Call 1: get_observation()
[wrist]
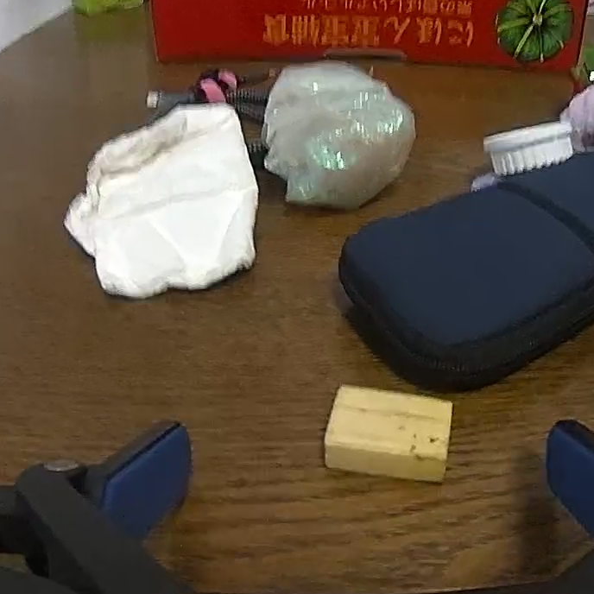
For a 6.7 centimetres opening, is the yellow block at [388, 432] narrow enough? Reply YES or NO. YES
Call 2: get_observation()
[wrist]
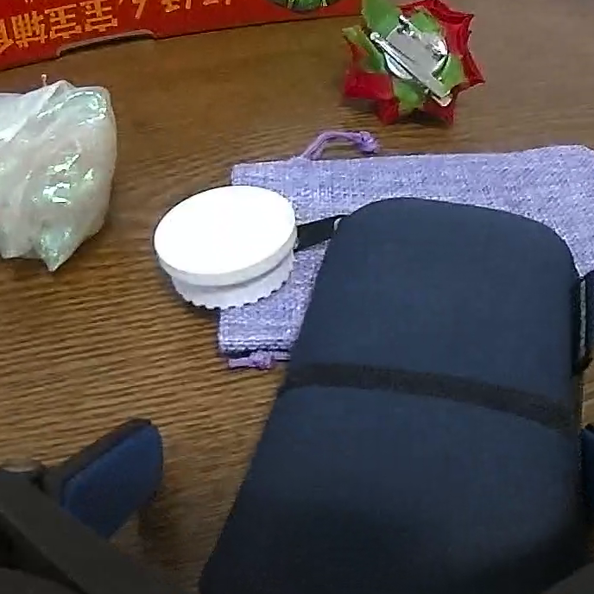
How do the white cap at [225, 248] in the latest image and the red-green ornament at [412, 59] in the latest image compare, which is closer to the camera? the white cap
